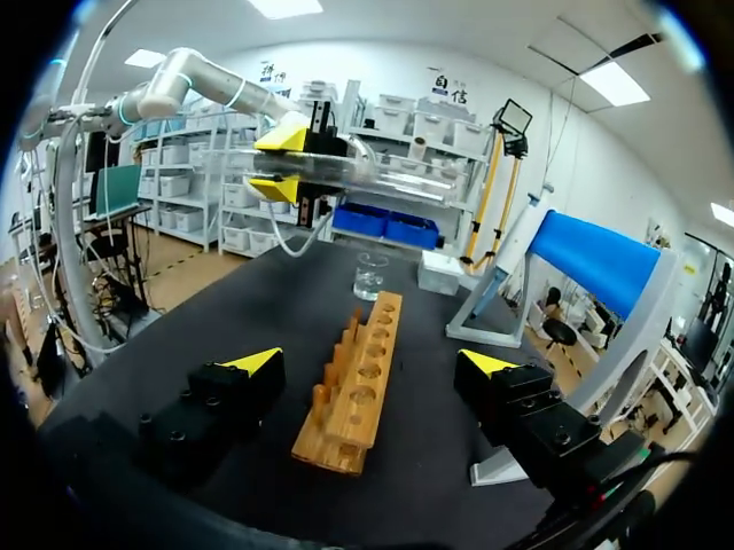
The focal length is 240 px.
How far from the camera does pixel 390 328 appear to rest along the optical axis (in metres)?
0.272

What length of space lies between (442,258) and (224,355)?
559 mm

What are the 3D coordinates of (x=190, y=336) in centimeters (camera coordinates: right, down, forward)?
(-27.2, 10.2, 27.8)

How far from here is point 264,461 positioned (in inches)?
6.20

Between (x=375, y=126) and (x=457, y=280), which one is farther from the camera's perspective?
(x=375, y=126)

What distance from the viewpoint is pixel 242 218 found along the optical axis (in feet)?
7.839

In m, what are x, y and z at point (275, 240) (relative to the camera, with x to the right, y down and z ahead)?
(-0.856, -0.252, 2.030)

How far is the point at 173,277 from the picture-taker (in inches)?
64.59

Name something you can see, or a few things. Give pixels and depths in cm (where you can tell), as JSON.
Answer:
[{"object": "rack", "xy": [354, 394], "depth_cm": 18.0}, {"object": "held tube", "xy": [383, 177], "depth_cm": 14.7}, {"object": "glass beaker", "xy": [369, 275]}]

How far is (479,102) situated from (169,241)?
155.72 inches

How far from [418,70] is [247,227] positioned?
2.444 meters

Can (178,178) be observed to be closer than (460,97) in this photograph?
No

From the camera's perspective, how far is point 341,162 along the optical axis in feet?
0.477

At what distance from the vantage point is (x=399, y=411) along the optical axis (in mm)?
252

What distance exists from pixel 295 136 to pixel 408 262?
25.65 inches

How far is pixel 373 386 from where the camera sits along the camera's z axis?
0.185 metres

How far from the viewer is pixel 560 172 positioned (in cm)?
192.3
